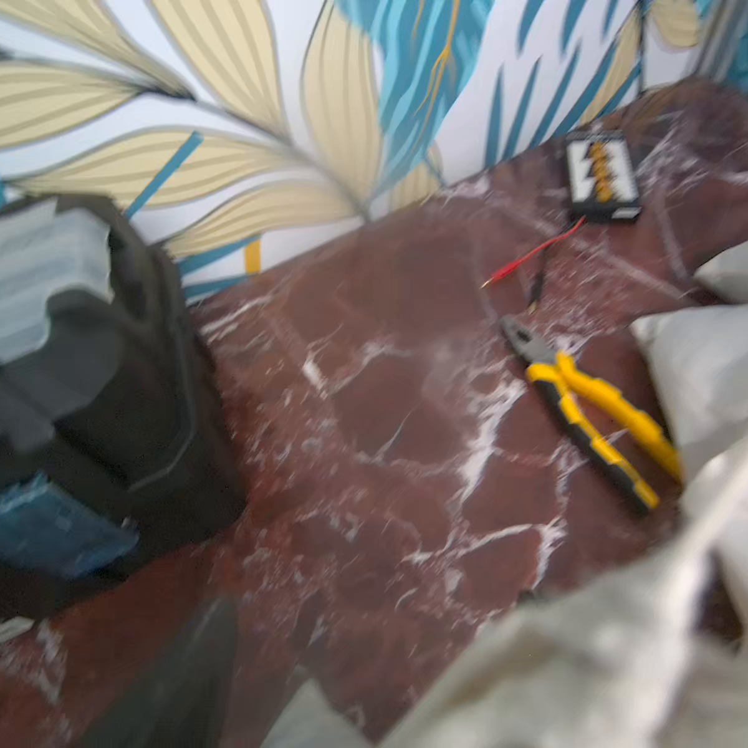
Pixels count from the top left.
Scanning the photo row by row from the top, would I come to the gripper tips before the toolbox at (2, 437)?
no

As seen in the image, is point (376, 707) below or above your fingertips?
below

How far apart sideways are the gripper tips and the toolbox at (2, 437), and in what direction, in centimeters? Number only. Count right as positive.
-16.1

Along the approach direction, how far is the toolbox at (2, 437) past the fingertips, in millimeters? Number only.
88

